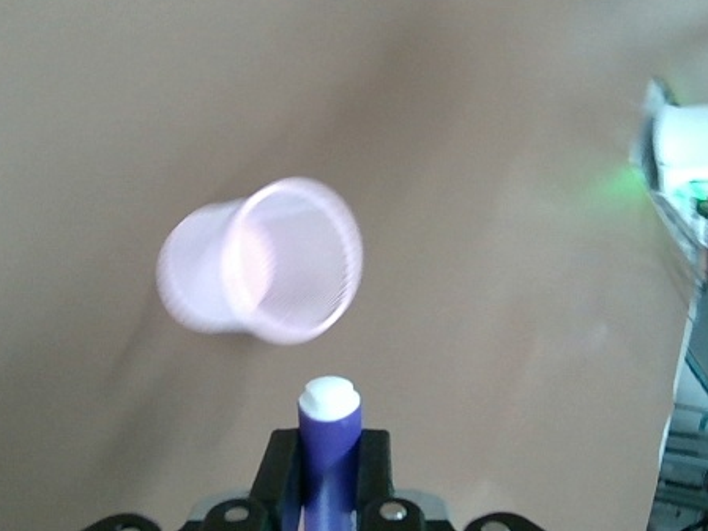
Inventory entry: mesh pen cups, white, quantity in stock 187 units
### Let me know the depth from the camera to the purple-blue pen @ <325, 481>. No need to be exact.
15 cm

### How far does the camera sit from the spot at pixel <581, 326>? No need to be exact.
74 cm

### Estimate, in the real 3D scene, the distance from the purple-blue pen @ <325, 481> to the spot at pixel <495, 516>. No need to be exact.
5 cm

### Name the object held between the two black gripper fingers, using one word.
Pen

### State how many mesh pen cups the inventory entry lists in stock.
The entry lists 187 units in stock.

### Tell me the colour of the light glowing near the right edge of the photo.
The light is green.

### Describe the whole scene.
A black gripper holds a purple-blue pen with a white end above a plain brownish-grey surface. A pale, mesh-like cup lies in view beyond the pen. At the right edge there is a whitish device with a glow, and a dim, cluttered area below it.

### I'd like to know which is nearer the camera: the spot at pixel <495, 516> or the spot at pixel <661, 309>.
The spot at pixel <495, 516>

